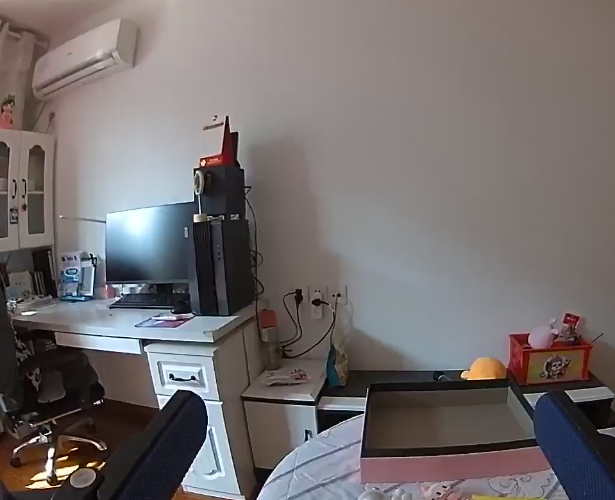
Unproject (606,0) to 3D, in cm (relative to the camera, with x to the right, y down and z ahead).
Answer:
(150.8, -140.4, 133.3)

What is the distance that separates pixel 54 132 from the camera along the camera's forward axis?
2.153 meters

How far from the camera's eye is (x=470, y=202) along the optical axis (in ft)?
5.202

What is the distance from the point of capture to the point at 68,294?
204.6 cm

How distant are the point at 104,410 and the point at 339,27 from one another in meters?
2.506

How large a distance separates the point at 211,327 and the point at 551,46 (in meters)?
1.955

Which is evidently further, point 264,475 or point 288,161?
point 288,161

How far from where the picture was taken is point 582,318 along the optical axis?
4.819 feet

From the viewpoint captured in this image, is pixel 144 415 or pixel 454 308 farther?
pixel 144 415

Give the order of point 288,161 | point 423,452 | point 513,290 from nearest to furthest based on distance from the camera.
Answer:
point 423,452 < point 513,290 < point 288,161

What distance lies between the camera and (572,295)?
147.9 centimetres

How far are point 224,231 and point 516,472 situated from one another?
1.284 meters

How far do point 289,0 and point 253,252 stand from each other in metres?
1.297

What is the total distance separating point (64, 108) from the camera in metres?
2.125

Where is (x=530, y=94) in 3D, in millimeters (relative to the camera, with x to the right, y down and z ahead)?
(982, -738, 1496)

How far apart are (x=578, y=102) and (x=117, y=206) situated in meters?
2.416

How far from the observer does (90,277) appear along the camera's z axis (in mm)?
2036

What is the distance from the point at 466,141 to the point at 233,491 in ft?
5.784

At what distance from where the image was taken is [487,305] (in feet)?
5.182

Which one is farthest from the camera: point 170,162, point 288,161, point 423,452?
point 170,162

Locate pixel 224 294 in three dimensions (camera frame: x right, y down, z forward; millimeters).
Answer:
(-322, 167, 1501)

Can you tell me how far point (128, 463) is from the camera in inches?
3.04

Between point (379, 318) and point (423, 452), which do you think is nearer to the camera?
point (423, 452)
